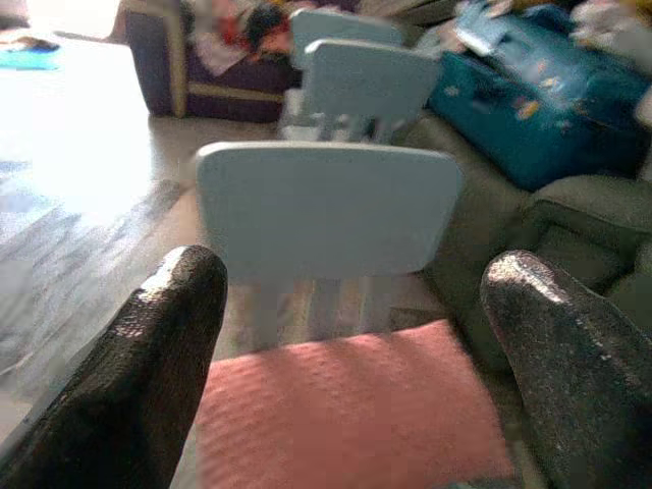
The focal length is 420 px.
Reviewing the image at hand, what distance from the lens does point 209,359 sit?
9.5cm

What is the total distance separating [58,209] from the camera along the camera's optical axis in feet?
4.291

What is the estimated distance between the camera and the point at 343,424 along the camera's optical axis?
52.1cm

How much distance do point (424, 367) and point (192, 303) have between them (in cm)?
59.1

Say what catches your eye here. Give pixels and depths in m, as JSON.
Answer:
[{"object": "pillow", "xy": [345, 408], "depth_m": 0.538}]

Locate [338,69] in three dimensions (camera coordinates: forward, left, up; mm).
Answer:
(1042, -22, 429)

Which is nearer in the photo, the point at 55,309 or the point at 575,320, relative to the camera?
the point at 575,320

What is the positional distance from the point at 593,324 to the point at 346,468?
1.630 ft

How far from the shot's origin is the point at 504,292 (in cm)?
9.4

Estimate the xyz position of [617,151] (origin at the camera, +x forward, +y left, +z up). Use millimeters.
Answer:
(900, -628, 194)

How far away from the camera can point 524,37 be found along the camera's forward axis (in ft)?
3.307

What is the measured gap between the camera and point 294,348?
2.020 feet

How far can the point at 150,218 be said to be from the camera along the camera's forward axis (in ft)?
4.452

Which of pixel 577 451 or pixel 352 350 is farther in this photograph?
pixel 352 350

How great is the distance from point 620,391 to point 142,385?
0.236 ft

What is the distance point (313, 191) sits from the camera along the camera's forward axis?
528 mm

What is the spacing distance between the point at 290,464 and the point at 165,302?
0.483 metres

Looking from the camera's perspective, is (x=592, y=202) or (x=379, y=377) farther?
(x=592, y=202)
